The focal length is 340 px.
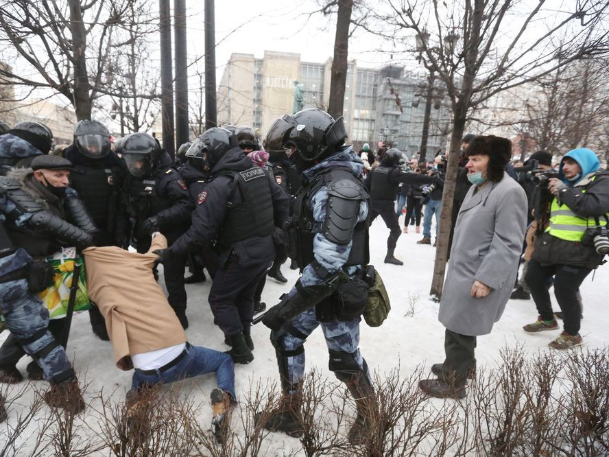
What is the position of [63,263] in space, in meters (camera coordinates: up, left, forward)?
(-0.29, 1.96, 2.77)

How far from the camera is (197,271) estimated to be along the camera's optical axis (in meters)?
5.41

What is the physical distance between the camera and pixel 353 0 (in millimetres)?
6387

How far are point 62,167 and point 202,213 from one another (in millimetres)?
1146

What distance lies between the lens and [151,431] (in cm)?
151

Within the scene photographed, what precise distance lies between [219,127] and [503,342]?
3897 millimetres

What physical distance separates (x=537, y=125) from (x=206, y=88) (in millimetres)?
5109

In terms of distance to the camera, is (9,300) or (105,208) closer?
(9,300)

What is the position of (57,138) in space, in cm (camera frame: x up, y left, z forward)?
(734, 2008, 2773)

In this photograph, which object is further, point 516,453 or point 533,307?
point 533,307

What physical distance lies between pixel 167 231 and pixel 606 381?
3.91m

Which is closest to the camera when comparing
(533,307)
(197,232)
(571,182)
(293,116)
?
(293,116)

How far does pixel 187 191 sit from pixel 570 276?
4.16 metres

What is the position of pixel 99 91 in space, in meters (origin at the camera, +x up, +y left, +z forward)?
(1.62, 2.43, 4.04)

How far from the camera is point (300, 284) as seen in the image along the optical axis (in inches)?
82.9

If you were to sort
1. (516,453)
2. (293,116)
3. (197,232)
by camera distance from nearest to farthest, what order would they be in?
(516,453), (293,116), (197,232)

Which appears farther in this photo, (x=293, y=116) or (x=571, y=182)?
(x=571, y=182)

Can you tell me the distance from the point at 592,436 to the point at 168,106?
5251mm

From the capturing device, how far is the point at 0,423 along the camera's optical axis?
7.94 feet

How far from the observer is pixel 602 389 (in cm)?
186

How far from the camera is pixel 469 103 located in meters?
3.83

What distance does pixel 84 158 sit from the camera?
3.74 meters

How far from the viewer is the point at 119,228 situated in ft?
13.7
